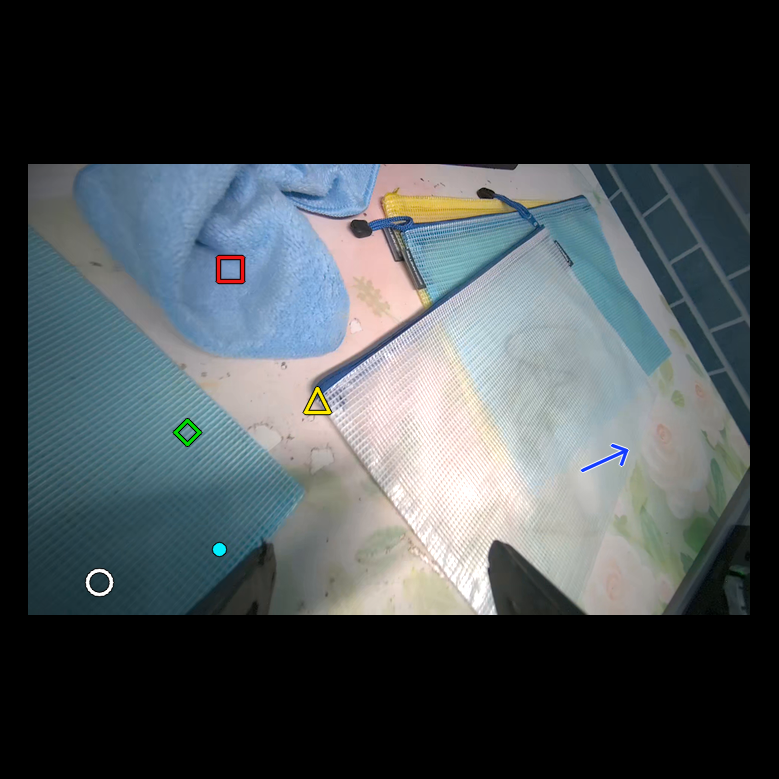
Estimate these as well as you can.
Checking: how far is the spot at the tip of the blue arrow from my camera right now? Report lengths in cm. 26.0
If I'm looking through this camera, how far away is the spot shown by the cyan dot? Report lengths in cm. 12.3
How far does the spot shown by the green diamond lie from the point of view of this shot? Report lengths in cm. 13.1
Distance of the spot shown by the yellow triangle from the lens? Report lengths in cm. 16.0
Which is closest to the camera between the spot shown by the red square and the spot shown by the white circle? spot shown by the white circle
